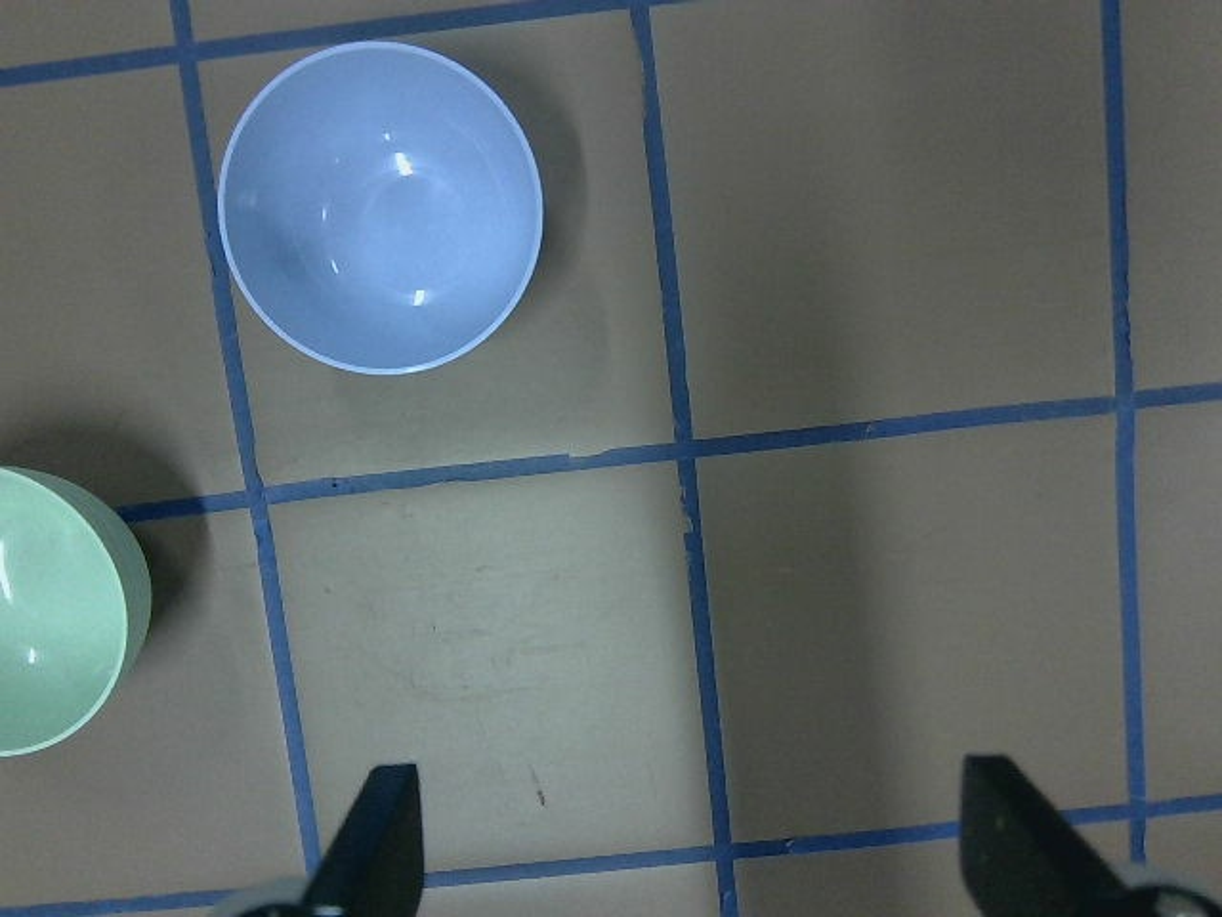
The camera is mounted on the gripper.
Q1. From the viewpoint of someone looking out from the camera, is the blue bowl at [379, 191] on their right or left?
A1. left

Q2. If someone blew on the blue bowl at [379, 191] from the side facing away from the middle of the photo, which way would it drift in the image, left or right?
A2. right

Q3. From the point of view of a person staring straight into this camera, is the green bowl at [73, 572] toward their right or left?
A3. right

